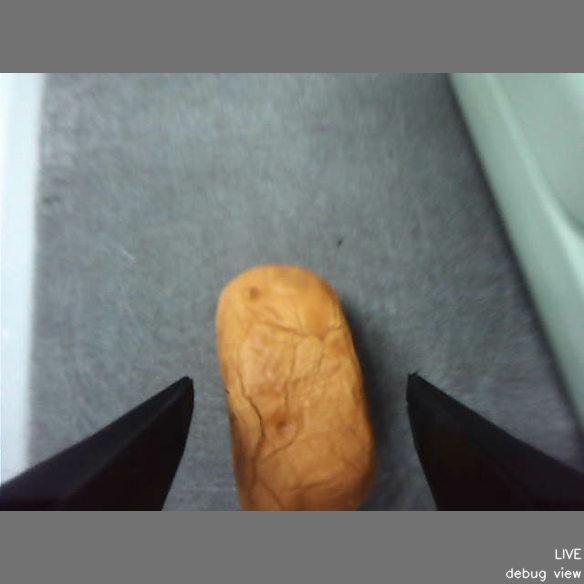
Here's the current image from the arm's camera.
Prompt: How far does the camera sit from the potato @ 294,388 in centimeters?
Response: 12.8 centimetres

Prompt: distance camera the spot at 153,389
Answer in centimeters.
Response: 17.3 centimetres

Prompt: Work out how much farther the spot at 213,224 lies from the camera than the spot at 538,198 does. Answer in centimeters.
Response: 5.5 centimetres

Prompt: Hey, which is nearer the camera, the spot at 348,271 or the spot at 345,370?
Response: the spot at 345,370

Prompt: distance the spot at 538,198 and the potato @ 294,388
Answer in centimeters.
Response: 10.7 centimetres

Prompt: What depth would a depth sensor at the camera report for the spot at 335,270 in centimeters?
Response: 19.1 centimetres

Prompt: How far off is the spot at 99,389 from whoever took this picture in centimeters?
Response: 17.3 centimetres

